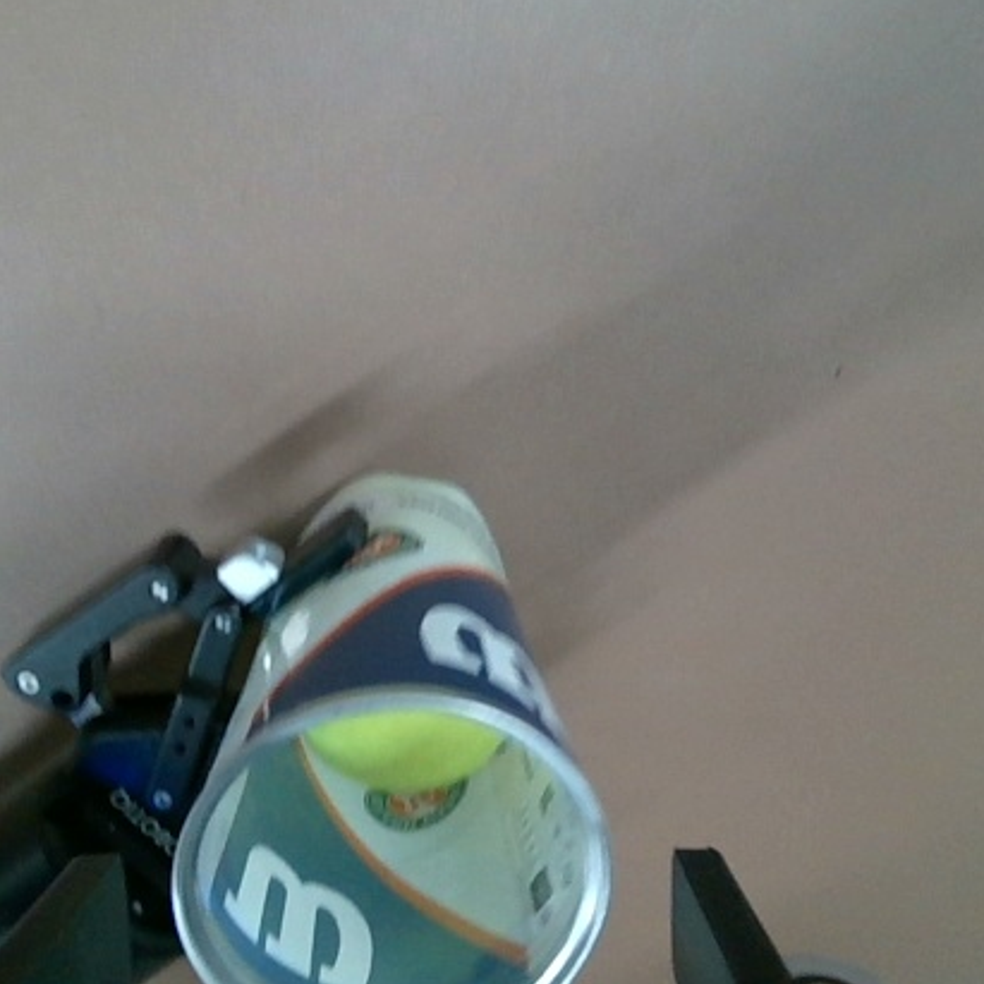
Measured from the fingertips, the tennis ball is 4.7 centimetres away.
